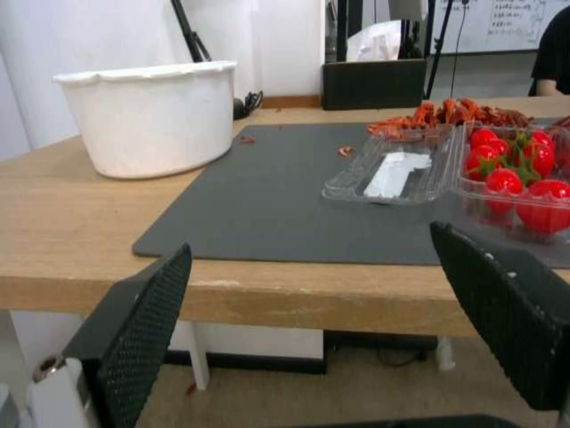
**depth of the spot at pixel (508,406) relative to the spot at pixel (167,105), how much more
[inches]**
27.4 in

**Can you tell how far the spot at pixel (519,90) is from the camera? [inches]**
103.5 in

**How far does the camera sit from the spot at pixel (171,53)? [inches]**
32.4 in

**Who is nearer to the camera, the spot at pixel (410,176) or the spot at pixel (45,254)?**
the spot at pixel (45,254)

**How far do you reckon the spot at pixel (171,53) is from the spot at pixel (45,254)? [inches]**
27.7 in

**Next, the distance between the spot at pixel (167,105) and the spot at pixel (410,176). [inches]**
10.8 in

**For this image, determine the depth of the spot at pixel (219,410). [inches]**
40.9 in

